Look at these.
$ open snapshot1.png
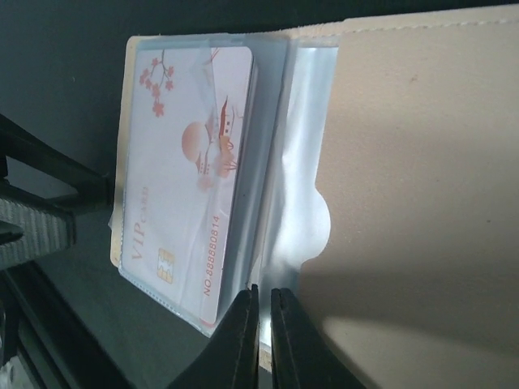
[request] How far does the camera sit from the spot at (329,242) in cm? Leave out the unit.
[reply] 8.4
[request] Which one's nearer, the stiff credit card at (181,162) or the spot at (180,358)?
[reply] stiff credit card at (181,162)
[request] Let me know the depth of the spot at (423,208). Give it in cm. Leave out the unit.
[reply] 7.0
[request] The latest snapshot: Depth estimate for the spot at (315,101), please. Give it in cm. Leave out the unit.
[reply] 8.4
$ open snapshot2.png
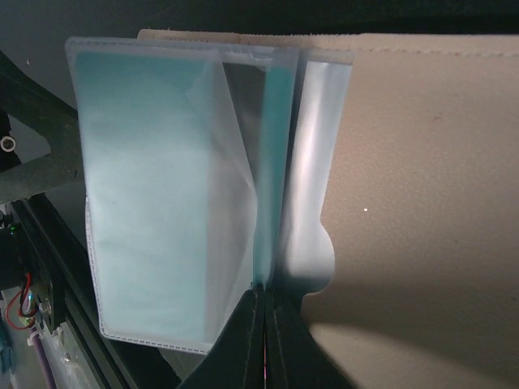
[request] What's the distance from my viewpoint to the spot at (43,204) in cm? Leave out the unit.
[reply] 30.2
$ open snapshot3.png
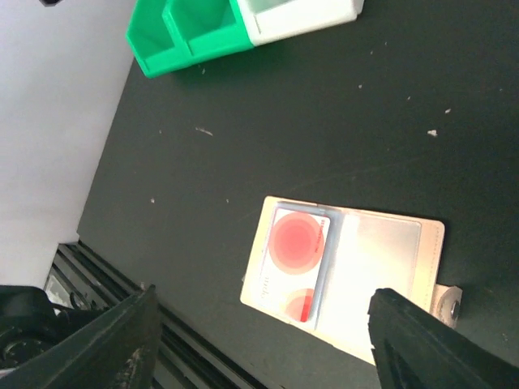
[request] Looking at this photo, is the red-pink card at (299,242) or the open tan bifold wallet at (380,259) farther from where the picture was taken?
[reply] red-pink card
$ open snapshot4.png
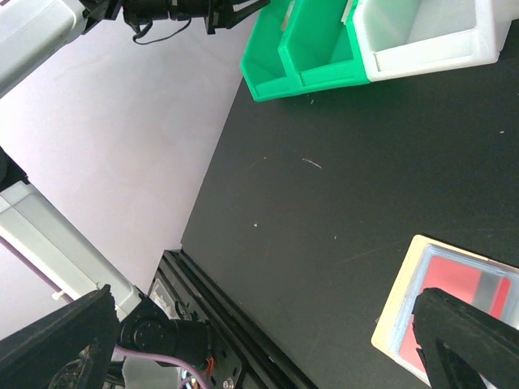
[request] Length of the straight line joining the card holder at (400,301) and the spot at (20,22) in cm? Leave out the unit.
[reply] 46.4
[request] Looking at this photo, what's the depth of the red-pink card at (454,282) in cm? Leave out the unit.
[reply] 23.5
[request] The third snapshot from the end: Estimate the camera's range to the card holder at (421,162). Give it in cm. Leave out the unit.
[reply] 5.9
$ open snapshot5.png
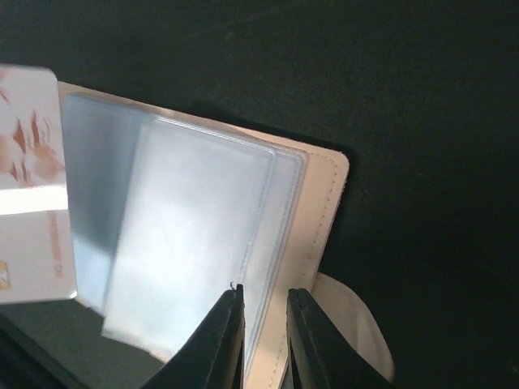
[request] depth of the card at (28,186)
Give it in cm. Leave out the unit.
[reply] 11.1
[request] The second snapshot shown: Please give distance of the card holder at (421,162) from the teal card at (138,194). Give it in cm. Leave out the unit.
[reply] 7.2
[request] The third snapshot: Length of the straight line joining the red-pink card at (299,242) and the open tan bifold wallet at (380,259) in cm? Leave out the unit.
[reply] 6.8
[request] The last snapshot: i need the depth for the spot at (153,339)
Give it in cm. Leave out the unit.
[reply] 13.6
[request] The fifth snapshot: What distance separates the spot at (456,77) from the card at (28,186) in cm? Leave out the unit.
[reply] 14.2
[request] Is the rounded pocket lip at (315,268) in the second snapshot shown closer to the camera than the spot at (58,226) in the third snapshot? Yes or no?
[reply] yes
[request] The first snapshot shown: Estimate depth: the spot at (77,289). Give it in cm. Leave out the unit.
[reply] 19.4
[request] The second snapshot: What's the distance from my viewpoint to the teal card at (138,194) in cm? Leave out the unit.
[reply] 9.0
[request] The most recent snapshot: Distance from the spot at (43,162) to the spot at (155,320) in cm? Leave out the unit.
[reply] 7.6
